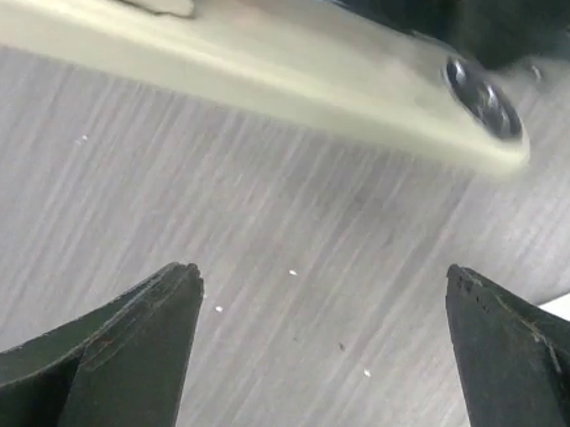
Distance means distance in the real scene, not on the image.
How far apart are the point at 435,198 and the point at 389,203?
26 mm

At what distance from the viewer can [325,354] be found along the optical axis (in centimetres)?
30.1

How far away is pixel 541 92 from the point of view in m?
0.262

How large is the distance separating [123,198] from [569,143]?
0.282m

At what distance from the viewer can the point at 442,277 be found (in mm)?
277

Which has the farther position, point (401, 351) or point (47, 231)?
point (47, 231)

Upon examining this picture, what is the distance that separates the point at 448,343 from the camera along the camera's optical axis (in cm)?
27.3

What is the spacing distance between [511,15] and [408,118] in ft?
0.115

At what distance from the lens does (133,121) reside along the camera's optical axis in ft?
1.200

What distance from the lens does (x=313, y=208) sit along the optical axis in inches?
12.17

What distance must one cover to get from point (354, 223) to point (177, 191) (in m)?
0.123

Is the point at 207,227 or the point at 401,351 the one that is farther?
the point at 207,227

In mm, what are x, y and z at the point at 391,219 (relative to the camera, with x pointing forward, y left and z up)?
(290, -61, -3)

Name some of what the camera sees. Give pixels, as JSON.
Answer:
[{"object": "silver rail", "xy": [304, 41]}]

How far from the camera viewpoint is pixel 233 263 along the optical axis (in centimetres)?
32.8

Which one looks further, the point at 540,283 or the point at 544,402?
the point at 540,283

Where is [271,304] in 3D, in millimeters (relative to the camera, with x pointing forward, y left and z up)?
(316, 8, -56)

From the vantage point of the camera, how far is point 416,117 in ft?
0.364
